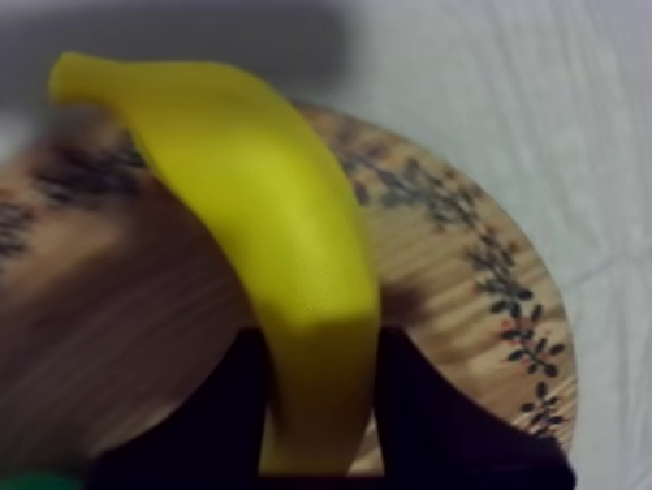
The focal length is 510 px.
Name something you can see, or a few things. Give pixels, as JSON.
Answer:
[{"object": "banana", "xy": [251, 196]}]

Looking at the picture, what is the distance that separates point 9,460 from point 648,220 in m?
0.325

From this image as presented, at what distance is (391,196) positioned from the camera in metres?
0.173

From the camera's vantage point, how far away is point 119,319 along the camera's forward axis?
16.7 centimetres

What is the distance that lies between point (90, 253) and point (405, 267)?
11.2cm

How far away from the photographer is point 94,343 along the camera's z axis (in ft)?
0.546

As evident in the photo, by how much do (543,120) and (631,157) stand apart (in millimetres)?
61

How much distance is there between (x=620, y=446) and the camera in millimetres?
249

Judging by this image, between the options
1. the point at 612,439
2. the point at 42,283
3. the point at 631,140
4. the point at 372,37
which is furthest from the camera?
the point at 612,439

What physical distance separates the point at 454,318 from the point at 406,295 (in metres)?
0.024

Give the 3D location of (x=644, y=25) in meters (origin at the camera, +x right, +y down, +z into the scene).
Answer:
(0.170, -0.116, 0.209)

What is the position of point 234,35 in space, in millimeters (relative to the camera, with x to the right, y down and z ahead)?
(-32, -74, 165)

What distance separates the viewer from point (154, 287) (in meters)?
0.168

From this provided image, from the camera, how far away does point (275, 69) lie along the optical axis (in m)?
0.171

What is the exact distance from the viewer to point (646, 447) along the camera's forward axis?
0.843 feet

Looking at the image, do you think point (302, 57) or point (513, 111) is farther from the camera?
point (513, 111)

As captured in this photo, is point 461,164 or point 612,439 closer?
point 461,164

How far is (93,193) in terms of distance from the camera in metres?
0.153
